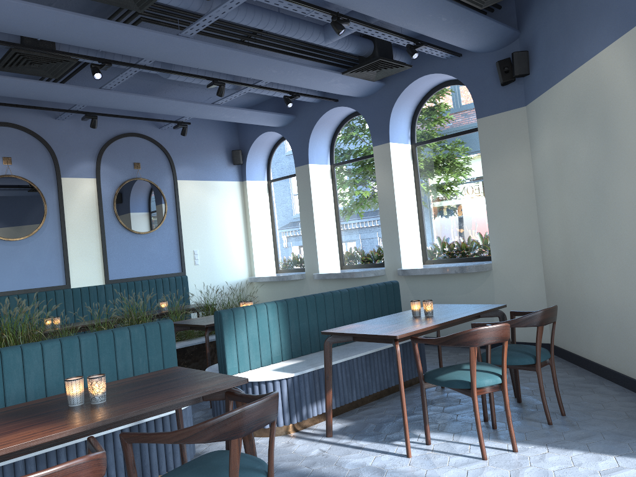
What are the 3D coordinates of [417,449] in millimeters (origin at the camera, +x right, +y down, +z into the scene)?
(641, 1359, 3540)

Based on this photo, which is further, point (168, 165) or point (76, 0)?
point (168, 165)

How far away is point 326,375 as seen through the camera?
3945 millimetres

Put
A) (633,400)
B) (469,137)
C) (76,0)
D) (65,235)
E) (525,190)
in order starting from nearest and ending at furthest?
(633,400)
(76,0)
(525,190)
(469,137)
(65,235)

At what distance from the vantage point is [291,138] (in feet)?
28.6

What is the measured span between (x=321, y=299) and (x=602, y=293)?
2402 millimetres

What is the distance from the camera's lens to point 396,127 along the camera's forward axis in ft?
24.4

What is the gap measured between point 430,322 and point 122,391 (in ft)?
7.02

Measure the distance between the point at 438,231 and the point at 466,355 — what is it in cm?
189

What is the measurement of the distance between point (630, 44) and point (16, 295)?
23.4ft

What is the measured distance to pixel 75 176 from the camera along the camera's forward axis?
304 inches

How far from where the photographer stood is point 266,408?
213 centimetres

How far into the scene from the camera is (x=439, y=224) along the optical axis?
743 cm

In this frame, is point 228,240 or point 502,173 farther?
point 228,240

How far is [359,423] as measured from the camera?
4.19 m

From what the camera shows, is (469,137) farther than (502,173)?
Yes

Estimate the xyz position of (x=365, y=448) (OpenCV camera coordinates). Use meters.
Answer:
(0.31, 1.39, 3.65)

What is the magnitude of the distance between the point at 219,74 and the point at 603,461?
18.9 feet

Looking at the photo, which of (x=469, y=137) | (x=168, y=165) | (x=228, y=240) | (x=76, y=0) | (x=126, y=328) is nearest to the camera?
(x=126, y=328)

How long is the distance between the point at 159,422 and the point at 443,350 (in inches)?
161

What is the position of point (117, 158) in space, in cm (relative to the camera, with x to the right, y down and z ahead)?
(-297, -118, 817)

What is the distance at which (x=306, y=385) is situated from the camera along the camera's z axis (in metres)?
4.17

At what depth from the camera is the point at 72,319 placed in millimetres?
7463
